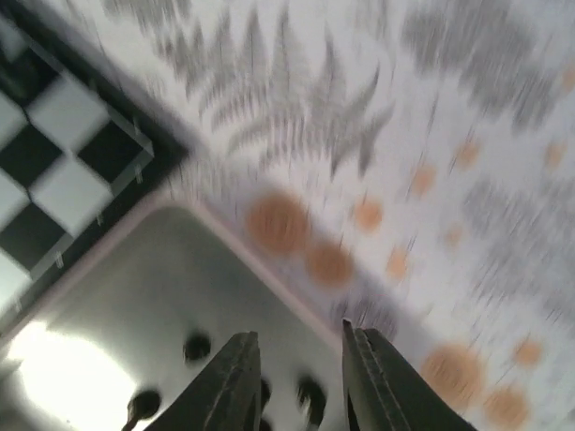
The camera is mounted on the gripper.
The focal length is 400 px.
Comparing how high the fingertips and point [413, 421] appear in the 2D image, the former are higher.
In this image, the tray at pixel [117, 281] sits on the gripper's left.
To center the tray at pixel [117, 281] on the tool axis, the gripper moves 111 mm to the left and 65 mm down.
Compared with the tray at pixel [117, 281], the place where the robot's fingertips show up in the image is lower.
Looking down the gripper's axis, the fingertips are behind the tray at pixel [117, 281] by 117 mm.
